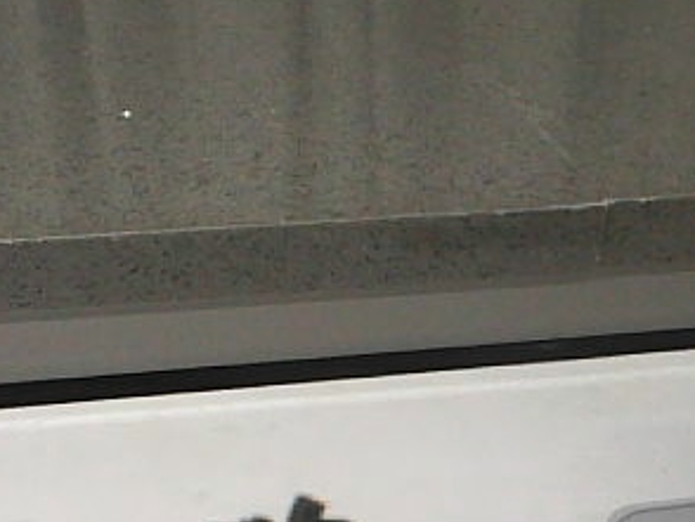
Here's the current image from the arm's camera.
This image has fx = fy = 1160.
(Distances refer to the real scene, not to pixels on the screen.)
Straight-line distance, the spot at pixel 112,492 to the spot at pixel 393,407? 15.3cm.
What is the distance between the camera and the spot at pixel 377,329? 60.8cm.
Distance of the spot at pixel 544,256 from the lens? 59.7cm.
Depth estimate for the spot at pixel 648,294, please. 63.9cm.
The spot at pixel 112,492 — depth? 52.1cm.
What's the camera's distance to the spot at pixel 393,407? 59.3cm.
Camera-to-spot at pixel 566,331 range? 63.8cm.
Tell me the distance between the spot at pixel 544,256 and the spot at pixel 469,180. 5.5cm.
